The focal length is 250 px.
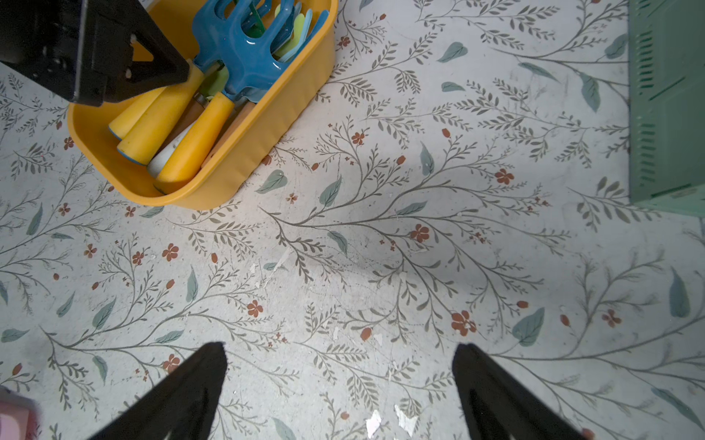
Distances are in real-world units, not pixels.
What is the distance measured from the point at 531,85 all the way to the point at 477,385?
11.01 inches

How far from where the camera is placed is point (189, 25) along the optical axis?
0.900ft

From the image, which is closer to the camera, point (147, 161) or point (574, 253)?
point (574, 253)

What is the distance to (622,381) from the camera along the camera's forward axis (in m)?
0.19

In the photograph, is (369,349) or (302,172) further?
(302,172)

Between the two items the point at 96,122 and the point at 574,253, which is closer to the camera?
the point at 574,253

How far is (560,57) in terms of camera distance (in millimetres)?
250

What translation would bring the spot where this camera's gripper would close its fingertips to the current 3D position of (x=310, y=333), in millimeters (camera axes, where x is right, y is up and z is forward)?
(-29, -46, 125)

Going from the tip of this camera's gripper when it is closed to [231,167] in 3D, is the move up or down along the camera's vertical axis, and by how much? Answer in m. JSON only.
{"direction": "up", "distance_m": 0.091}

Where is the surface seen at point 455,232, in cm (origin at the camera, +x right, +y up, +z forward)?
(10.2, -1.4, 22.4)

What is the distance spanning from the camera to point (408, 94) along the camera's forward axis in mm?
262

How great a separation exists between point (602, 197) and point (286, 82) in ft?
0.94

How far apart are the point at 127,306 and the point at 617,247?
449 mm

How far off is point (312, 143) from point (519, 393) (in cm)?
24.1

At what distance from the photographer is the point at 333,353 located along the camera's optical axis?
214mm

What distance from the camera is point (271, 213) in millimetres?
250

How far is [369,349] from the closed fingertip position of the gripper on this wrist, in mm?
131

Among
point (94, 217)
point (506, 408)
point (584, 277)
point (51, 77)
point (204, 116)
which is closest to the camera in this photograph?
point (506, 408)

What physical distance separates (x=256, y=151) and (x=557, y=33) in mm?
328

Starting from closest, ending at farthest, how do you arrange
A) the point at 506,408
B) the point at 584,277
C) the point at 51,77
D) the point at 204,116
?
1. the point at 506,408
2. the point at 51,77
3. the point at 584,277
4. the point at 204,116

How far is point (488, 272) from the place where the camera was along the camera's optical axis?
0.701 ft

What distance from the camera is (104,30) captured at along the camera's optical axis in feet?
0.49

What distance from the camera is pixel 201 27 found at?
0.840 ft

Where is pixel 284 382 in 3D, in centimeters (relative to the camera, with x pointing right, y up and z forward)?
(-5.0, -13.4, 21.3)

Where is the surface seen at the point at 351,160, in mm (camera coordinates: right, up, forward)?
(9, 53, 252)

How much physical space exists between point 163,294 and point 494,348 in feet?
1.00

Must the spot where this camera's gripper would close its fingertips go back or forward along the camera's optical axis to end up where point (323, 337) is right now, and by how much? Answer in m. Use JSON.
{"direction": "forward", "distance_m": 0.123}
